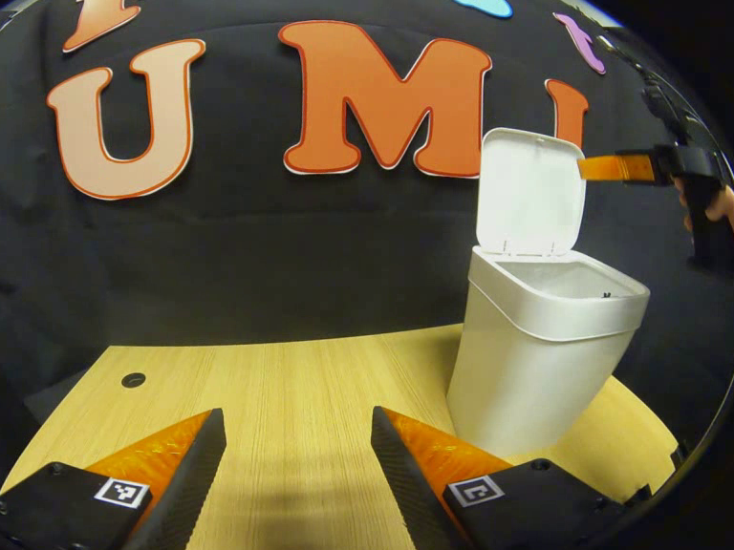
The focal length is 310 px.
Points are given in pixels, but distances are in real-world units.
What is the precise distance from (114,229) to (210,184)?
0.193m

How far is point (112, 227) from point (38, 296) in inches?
10.27

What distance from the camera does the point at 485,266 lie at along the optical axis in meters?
0.328

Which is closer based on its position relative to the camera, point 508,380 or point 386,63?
point 508,380

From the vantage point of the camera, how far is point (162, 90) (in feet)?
0.977

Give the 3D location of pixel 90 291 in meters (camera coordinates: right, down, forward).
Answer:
(-0.503, 0.031, 0.393)

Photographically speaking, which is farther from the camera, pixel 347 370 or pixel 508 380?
pixel 347 370

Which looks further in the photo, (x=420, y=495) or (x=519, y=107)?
(x=519, y=107)

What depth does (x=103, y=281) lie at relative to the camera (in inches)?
15.62

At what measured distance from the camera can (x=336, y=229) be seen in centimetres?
48.2

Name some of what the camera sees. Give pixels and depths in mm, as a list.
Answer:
- light wooden table [278,384]: 448 mm
- white desktop bin [536,365]: 253 mm

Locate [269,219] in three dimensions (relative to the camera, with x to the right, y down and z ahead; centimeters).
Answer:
(-14.7, -9.9, 44.3)

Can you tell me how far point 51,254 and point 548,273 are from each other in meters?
0.854

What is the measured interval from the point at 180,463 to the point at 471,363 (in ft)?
1.146

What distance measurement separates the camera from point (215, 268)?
454 millimetres

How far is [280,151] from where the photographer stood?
0.401m

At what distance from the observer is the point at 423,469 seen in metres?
0.086

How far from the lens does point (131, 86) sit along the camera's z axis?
0.907 ft
